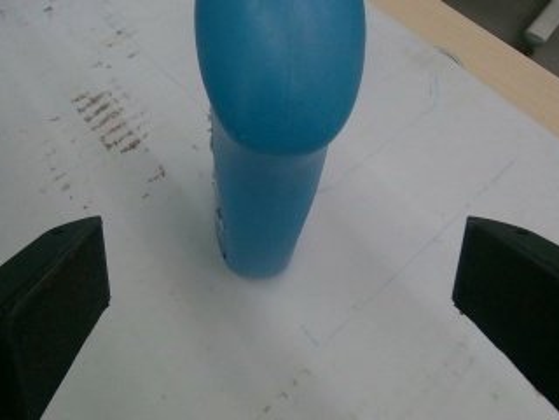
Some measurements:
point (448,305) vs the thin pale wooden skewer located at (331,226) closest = Not in frame
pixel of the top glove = Not in the image
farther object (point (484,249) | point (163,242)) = Point (163,242)
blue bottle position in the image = (271,132)
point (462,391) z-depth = 22 centimeters
